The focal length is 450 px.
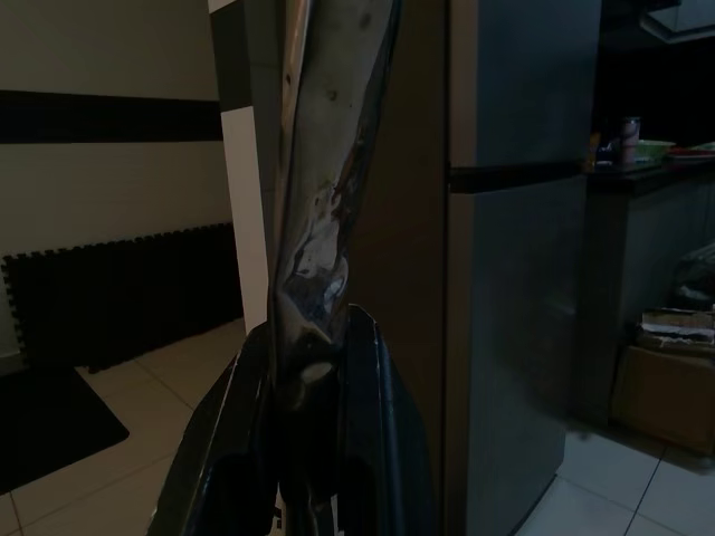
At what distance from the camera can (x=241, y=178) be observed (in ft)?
3.256

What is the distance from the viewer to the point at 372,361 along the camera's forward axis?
7.4 centimetres

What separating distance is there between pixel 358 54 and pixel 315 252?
0.030 m

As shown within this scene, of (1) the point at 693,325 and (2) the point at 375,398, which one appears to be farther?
(1) the point at 693,325

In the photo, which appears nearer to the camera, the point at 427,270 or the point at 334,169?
the point at 334,169

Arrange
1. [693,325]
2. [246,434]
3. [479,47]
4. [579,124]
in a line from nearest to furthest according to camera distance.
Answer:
1. [246,434]
2. [479,47]
3. [579,124]
4. [693,325]

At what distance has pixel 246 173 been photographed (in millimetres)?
973

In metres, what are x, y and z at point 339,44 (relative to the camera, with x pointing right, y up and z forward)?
(-0.003, 0.032, 0.065)

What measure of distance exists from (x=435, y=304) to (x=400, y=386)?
69.5 cm

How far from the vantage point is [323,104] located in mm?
67

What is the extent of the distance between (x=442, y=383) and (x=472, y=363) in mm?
72

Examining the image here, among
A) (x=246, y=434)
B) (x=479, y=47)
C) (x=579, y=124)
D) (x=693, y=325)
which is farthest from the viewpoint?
(x=693, y=325)

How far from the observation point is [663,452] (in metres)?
1.158

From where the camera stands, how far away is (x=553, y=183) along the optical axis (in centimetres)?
86.6

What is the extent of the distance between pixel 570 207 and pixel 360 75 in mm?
973

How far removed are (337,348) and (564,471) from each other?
49.45 inches

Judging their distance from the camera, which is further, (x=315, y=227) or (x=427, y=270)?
(x=427, y=270)

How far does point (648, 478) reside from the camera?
1.074 meters

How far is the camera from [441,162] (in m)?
0.696

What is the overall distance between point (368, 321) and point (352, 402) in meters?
0.021

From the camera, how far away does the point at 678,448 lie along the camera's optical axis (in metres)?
1.164

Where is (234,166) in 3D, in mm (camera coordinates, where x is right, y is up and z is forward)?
(-287, 211, 1010)

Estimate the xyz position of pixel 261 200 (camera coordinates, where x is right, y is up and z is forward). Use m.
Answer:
(-0.209, 0.127, 0.945)
